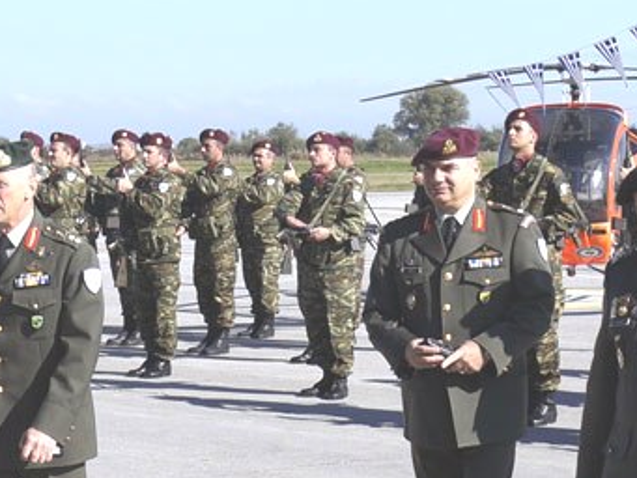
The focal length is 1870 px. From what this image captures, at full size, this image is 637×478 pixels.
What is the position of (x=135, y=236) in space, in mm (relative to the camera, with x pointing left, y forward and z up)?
(1661, 17133, 23)

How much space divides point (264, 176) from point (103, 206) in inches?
80.8

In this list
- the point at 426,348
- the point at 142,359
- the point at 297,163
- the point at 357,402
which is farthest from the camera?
the point at 297,163

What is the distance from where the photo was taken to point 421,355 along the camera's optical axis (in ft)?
22.1

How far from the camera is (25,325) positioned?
660cm

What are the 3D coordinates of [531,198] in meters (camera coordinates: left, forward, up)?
(-1.46, 12.78, 0.28)

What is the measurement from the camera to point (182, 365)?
55.6 ft

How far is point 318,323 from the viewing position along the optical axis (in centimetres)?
1499

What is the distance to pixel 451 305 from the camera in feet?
22.6

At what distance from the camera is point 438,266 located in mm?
6937

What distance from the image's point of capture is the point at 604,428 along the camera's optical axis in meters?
5.58

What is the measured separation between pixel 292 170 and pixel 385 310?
12754 millimetres

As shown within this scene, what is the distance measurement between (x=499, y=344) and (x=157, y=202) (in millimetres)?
10616

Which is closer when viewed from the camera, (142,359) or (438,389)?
(438,389)

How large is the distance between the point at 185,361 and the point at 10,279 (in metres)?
10.7

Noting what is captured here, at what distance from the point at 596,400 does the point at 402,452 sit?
20.3 feet

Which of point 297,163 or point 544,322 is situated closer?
point 544,322

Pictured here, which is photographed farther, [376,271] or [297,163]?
[297,163]

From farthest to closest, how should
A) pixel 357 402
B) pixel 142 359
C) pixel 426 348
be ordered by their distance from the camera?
pixel 142 359 → pixel 357 402 → pixel 426 348

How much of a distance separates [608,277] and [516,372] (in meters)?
1.30

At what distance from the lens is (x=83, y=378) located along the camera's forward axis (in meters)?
6.58

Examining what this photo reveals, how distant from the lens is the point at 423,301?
694cm

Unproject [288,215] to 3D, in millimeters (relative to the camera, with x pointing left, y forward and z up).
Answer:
(247, 15596, 193)
